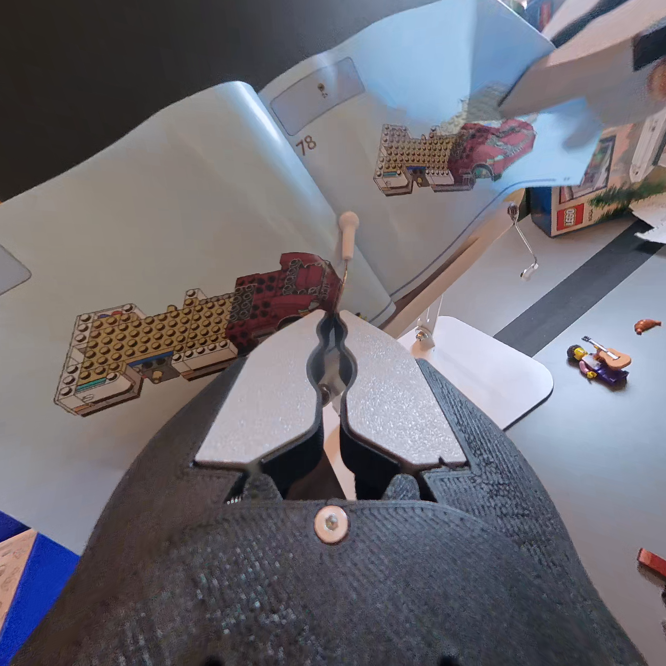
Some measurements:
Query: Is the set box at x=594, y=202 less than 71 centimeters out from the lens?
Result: yes
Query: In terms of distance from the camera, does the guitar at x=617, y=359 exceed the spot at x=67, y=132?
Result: yes
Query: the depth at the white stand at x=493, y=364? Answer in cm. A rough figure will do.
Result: 29 centimeters
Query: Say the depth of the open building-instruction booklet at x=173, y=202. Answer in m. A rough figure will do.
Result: 0.11 meters
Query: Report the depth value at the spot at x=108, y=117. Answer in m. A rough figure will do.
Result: 0.12 meters
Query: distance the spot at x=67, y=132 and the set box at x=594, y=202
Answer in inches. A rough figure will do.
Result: 21 inches
